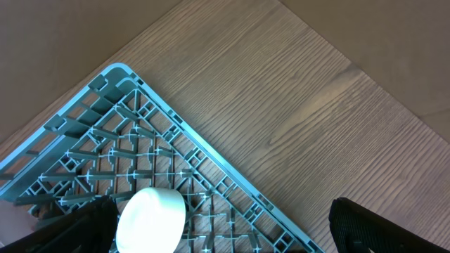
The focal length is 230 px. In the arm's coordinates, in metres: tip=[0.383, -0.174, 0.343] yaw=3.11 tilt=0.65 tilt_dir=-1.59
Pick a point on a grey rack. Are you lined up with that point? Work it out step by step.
Grey rack: pixel (89, 157)
Spot straight below the gripper: (225, 183)
Gap right in the image ≈ -0.261 m
Gap up in the image ≈ 0.046 m
Image right, in the arm's axes = (cos(yaw), sin(yaw)) = (cos(3.11), sin(3.11)) = (-1.000, 0.032)
Image up, in the arm's axes = (-sin(yaw), cos(yaw)) = (-0.032, -1.000)
Move = gap right * image right + gap up * image up = -0.261 * (-1.000, 0.032) + 0.046 * (-0.032, -1.000) = (0.260, -0.054) m
Goal = tip + move = (0.383, -0.174) + (0.260, -0.054) = (0.643, -0.228) m
Length of the move = sqrt(0.260^2 + (-0.054)^2) = 0.266 m
Lined up (within 0.02 m)? 0.266 >= 0.02, so no
